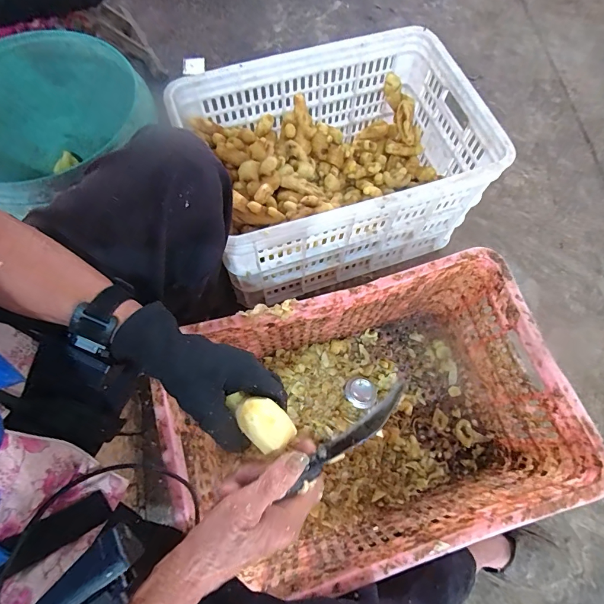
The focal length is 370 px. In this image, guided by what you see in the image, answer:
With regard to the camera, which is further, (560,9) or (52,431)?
(560,9)

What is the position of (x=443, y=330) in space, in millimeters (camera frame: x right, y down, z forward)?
(298, 60, 767)

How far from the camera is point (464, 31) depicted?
110.5cm

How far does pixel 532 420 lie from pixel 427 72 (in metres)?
0.673

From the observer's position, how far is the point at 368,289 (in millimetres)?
527

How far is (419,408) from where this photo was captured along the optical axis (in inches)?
28.11

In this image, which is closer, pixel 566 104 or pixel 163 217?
pixel 163 217

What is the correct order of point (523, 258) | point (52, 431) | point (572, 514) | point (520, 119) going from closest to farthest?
point (52, 431) → point (572, 514) → point (523, 258) → point (520, 119)

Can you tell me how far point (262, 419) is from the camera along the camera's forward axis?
0.324 metres

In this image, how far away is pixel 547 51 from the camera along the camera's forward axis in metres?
1.058

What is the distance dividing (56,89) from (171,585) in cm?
78.2

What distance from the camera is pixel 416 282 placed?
0.553 meters

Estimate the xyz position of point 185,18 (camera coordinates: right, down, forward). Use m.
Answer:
(-0.352, -0.860, 1.145)

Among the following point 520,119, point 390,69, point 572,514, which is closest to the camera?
point 572,514

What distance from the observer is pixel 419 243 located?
2.619ft

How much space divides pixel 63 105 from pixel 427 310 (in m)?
0.795

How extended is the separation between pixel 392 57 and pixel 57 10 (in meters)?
0.653

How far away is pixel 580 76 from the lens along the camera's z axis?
3.406 feet

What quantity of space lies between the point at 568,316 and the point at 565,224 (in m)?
0.234

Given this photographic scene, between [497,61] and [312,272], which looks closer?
[312,272]

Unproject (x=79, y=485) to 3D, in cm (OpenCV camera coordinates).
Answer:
(-22.8, 18.9, 38.6)

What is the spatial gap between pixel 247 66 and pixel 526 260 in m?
0.728

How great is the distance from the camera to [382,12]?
3.777 ft
